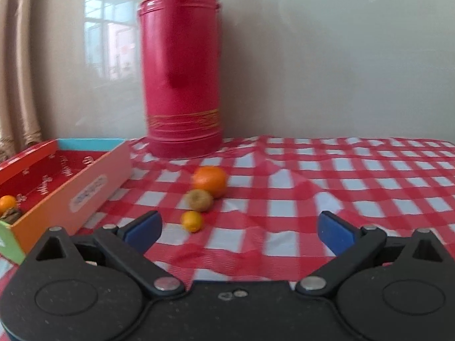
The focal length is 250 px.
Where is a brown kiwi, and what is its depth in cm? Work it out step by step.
Position in the image: (199, 200)
Opposite edges: (184, 197), (212, 204)
Span in the image = √((212 - 184)² + (204 - 197)²) = 29 px
Physical span ≈ 3.2 cm
Depth = focal length · physical span / span in the image = 250 · 3.2 / 29 = 27.6 cm
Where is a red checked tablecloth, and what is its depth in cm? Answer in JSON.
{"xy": [363, 188], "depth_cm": 29.3}
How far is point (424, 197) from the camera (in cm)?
25.5
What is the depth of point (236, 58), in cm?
48.6
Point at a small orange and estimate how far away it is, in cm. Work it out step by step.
Position in the image: (191, 221)
Opposite edges: (180, 222), (203, 222)
Span in the image = 203 - 180 = 23 px
Physical span ≈ 2.2 cm
Depth = focal length · physical span / span in the image = 250 · 2.2 / 23 = 23.9 cm
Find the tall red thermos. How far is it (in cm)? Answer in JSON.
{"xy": [181, 62], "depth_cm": 34.7}
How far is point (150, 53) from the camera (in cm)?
35.8
